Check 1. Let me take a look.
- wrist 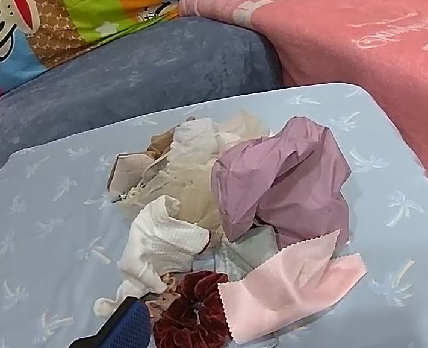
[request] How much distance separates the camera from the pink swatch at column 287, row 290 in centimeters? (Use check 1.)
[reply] ~27.0 centimetres
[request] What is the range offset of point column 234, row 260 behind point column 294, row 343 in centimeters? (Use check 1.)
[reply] ~6.2 centimetres
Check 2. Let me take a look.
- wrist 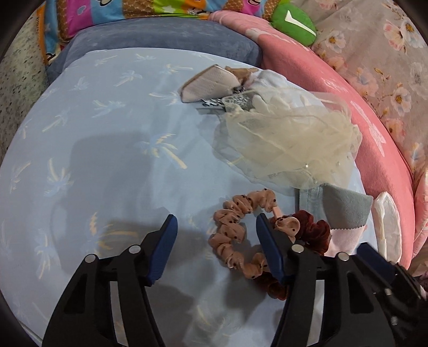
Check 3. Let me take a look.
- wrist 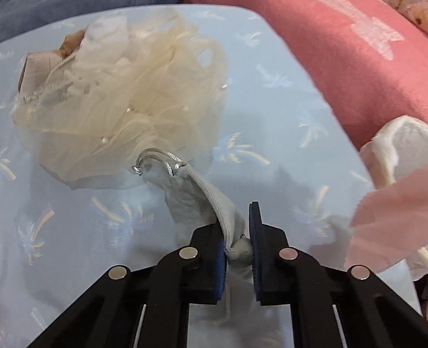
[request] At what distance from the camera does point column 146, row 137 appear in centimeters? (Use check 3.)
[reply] ~15.8 centimetres
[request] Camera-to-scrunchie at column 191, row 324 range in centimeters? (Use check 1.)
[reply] ~28.6 centimetres
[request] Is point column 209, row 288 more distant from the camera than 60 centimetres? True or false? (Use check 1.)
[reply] false
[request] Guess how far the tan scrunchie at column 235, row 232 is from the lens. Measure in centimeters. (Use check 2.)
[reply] ~12.4 centimetres
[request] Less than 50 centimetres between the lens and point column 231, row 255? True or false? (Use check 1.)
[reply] true
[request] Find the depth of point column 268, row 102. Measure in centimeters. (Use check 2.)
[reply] ~17.6 centimetres
